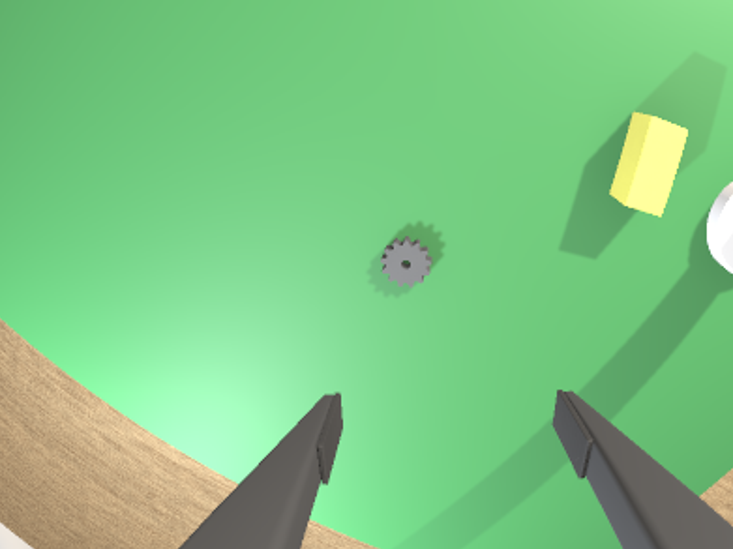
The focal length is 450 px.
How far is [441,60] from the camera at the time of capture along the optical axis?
30.8 cm

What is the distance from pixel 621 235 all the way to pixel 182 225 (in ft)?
1.278

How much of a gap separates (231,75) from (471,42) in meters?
0.191

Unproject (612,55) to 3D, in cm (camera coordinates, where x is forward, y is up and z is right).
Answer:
(28.0, 16.9, 18.3)

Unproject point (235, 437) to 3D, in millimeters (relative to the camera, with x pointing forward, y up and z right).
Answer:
(505, -194, -160)

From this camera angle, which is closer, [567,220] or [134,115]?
[567,220]

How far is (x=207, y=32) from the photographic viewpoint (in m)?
0.324

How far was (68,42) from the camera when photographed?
0.340 metres

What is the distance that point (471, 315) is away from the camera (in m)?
0.389

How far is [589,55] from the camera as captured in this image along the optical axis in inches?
11.20

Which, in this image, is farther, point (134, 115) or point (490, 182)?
point (134, 115)

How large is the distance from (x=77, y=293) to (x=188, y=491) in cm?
165.7

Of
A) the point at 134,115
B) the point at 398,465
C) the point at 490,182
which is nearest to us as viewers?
the point at 490,182

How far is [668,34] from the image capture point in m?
0.262

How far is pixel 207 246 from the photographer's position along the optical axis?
1.325 feet

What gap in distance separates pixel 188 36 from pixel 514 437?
49.6cm

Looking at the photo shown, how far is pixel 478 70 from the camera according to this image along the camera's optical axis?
1.004ft
